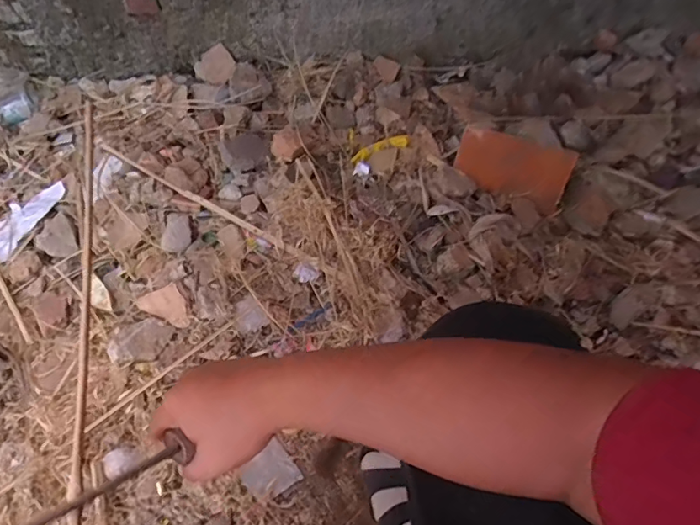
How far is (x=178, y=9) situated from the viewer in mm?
1060

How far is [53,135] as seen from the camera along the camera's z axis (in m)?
1.041

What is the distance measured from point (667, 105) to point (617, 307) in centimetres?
53.6

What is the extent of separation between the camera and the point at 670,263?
3.014ft

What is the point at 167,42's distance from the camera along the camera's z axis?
1.115 metres

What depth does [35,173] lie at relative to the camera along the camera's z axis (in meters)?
1.001

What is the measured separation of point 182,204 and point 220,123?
0.221 meters

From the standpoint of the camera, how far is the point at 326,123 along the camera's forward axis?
3.590 feet

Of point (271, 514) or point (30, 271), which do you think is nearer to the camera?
point (271, 514)

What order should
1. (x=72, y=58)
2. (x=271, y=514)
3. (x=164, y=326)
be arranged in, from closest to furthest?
(x=271, y=514) < (x=164, y=326) < (x=72, y=58)

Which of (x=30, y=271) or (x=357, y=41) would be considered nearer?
(x=30, y=271)

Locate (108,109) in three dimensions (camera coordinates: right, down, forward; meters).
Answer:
(-0.543, -0.344, 1.090)

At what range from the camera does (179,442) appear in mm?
387

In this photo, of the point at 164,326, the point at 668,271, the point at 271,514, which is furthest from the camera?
the point at 668,271

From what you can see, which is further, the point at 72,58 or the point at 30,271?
the point at 72,58

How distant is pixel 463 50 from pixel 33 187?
99.5 cm

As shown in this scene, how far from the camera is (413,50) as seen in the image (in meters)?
1.177

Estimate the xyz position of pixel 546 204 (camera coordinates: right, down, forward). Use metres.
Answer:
(0.364, -0.109, 0.970)

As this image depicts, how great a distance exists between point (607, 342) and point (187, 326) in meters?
0.705

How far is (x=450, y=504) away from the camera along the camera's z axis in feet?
1.292

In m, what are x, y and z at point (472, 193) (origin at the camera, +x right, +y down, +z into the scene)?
(0.227, -0.130, 0.962)

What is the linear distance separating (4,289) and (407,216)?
73.0 cm

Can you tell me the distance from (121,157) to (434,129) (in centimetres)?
63.7
